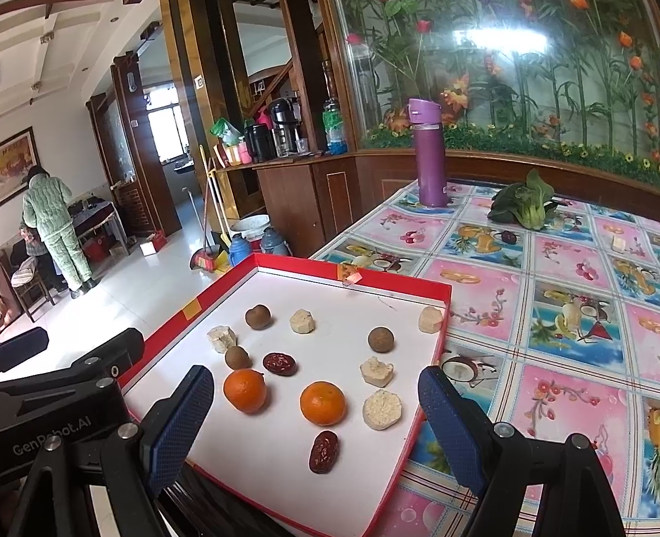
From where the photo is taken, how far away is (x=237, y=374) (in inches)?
8.25

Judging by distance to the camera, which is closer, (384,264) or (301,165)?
(384,264)

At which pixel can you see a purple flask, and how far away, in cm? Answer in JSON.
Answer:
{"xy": [430, 152], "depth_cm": 54.1}

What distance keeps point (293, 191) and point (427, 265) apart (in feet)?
4.554

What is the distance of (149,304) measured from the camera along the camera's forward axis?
1955mm

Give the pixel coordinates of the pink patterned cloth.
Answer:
(575,298)

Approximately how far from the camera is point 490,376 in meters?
0.220

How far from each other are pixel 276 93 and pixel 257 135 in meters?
0.515

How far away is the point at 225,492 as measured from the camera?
0.503ft

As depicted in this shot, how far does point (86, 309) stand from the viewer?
6.793 ft

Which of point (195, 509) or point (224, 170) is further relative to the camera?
point (224, 170)

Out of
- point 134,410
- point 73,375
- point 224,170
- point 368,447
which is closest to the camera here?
point 73,375

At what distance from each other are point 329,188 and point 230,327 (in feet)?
4.617

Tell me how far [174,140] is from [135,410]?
5644 mm

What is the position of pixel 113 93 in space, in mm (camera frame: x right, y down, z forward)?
(-2966, -2542, 2818)

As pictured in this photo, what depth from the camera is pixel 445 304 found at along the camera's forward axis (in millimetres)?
303

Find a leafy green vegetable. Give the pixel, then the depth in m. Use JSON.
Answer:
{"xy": [524, 201], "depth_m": 0.421}

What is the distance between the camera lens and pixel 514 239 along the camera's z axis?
0.404 meters

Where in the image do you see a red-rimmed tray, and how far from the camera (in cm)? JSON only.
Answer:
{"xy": [443, 327], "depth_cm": 25.0}

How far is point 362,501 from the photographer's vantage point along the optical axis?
5.68 inches

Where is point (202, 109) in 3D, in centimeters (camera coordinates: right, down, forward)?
(-91.4, -117.8, 181.7)
